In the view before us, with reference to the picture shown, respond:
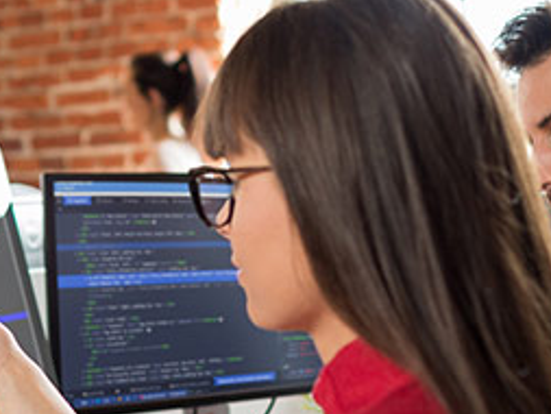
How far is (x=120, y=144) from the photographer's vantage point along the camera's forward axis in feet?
14.8

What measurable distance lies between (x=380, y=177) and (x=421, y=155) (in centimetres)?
3

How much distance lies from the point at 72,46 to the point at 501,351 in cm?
394

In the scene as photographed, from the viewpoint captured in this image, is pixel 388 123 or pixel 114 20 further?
pixel 114 20

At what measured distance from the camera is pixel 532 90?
5.89ft

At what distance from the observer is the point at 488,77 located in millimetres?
869

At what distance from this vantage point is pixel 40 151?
4683mm

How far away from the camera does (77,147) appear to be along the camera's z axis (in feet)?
15.1

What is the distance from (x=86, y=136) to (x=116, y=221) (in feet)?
9.76

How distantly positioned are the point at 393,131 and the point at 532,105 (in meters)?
1.03

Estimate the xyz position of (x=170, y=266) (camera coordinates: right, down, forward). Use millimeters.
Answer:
(-143, 81, 1699)

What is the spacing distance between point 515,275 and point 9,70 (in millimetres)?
4150

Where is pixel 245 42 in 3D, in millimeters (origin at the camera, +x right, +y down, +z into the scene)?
(-22, -120, 889)

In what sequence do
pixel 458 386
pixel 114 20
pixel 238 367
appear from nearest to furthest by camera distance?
pixel 458 386
pixel 238 367
pixel 114 20

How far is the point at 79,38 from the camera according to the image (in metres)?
4.57

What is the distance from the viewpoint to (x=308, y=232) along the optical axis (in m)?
0.85

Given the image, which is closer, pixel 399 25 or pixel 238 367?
pixel 399 25

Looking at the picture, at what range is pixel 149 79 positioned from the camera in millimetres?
3872

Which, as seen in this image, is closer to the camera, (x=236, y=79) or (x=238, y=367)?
(x=236, y=79)

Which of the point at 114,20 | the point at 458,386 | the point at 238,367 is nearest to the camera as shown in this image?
the point at 458,386

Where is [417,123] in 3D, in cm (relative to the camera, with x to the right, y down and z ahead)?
(10, -6, 82)

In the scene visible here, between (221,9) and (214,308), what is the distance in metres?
2.63

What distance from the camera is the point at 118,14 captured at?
444 centimetres
